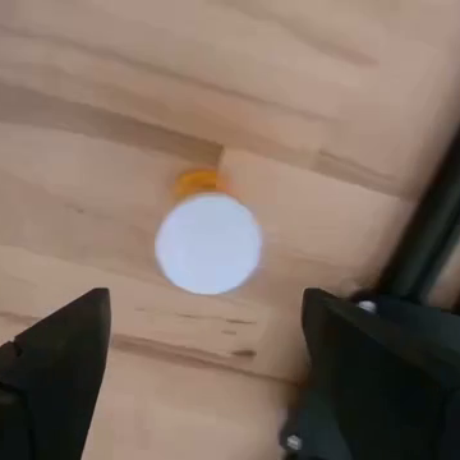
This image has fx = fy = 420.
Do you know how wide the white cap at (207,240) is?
~0.044 metres
